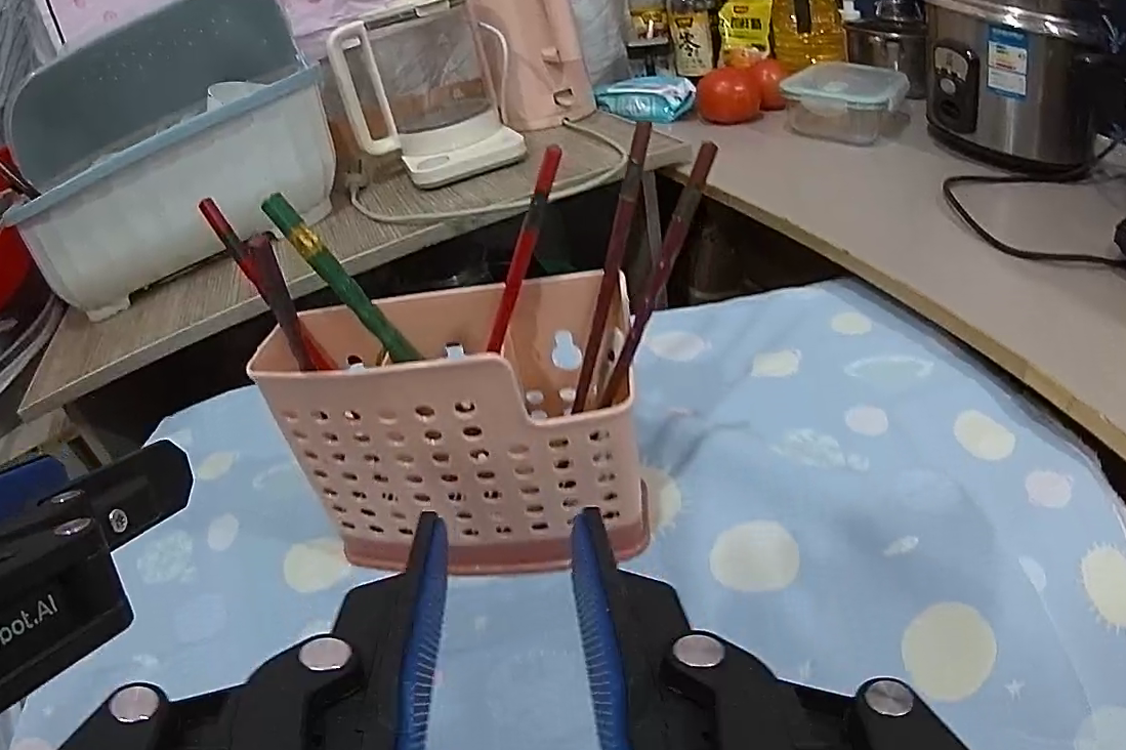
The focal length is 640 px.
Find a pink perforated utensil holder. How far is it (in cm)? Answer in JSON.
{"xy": [472, 439], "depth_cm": 29.7}
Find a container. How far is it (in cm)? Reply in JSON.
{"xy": [837, 100], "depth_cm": 62.7}
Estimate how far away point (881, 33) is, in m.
0.745
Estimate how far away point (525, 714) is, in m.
0.278
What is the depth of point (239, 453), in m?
0.493
